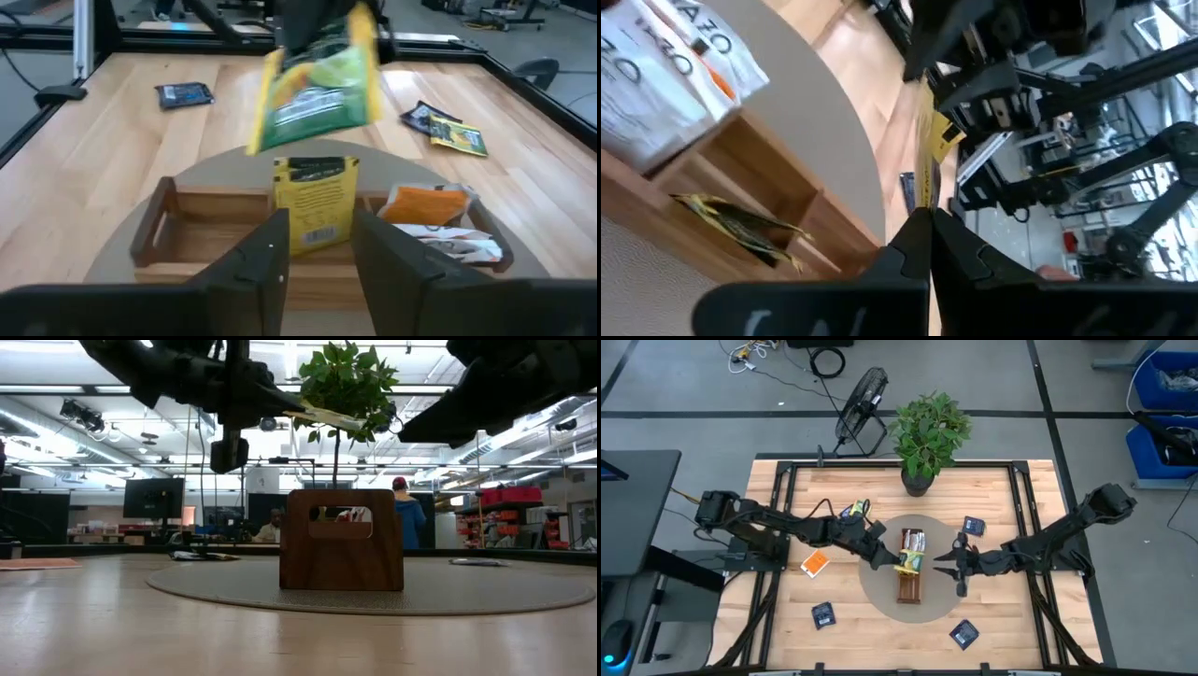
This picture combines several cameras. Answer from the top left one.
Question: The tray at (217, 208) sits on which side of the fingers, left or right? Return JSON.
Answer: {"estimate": "left"}

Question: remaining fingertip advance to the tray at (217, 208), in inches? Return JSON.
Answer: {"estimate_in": 5.1}

